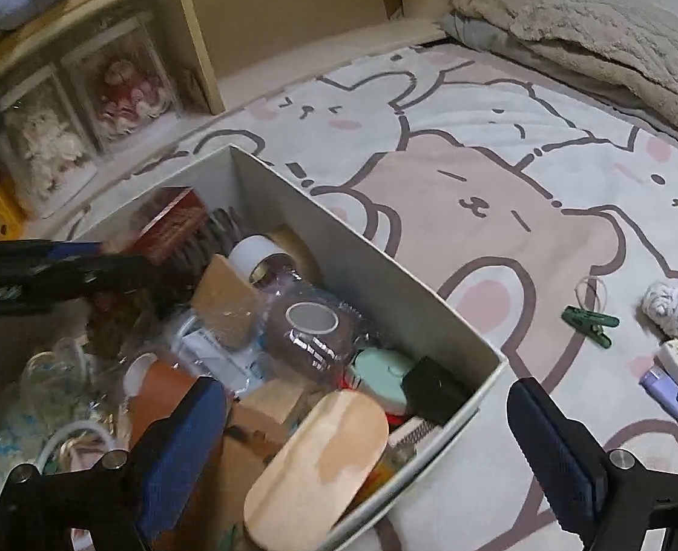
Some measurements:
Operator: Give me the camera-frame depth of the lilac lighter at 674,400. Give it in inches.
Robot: Approximately 7.5 inches.
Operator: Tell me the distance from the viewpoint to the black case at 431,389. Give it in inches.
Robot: The black case at 431,389 sits about 7.1 inches away.
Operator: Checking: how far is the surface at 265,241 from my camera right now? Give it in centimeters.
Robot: 25.6 centimeters from the camera.
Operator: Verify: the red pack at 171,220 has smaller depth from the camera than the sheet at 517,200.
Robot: yes
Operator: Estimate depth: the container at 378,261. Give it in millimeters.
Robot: I'd say 200 millimeters.
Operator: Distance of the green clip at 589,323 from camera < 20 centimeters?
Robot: no
